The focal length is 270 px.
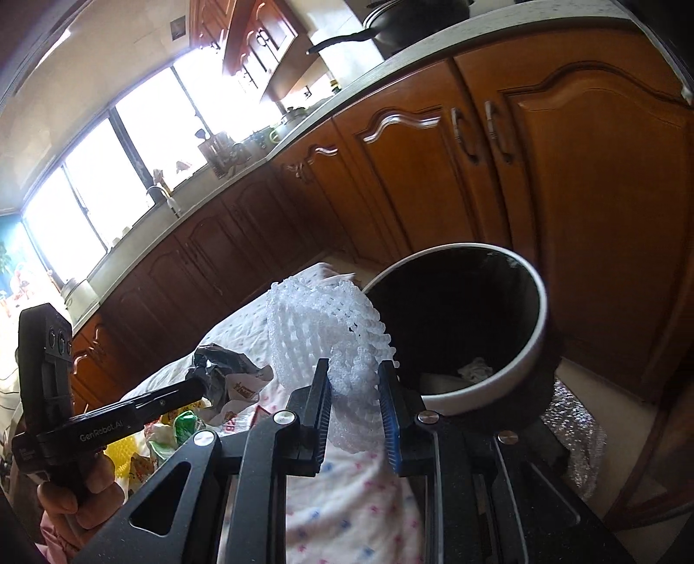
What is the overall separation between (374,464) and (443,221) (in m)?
0.571

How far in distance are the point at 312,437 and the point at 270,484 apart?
2.5cm

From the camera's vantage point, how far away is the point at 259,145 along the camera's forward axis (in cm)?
159.9

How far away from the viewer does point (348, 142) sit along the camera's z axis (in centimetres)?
67.3

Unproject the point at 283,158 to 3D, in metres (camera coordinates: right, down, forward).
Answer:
(-0.338, -0.686, 1.163)

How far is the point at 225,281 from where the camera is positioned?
4.863 feet

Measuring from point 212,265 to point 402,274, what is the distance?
1.422 metres

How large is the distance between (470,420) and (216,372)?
0.677 feet

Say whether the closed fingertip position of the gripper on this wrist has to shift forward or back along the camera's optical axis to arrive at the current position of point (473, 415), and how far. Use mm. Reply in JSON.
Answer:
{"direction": "forward", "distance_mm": 40}

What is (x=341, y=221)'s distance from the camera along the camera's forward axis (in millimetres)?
1151

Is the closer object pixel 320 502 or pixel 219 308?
pixel 320 502

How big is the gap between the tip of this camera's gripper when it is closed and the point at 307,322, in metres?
0.034

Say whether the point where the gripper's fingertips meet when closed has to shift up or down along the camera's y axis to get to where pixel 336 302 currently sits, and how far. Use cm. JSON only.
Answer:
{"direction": "up", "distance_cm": 3.4}

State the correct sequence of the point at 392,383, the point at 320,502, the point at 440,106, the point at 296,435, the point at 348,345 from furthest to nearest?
the point at 440,106 → the point at 320,502 → the point at 348,345 → the point at 392,383 → the point at 296,435

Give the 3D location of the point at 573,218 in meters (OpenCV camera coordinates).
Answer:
(0.358, -0.127, 0.308)

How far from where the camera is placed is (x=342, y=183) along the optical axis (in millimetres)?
887

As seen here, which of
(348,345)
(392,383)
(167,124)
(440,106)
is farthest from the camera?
(167,124)

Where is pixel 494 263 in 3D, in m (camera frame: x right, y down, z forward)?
(0.155, -0.037, 0.261)

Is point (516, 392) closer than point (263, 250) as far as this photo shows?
Yes

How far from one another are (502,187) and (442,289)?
259 millimetres

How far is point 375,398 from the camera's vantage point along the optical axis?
0.124m

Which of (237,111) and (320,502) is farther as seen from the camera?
(237,111)

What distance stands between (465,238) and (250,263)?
1294 mm

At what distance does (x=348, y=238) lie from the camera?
121.8 centimetres

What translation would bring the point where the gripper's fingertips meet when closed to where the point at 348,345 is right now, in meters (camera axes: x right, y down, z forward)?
(-0.003, -0.014, -0.004)

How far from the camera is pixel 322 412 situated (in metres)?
0.089

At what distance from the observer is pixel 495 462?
0.059m
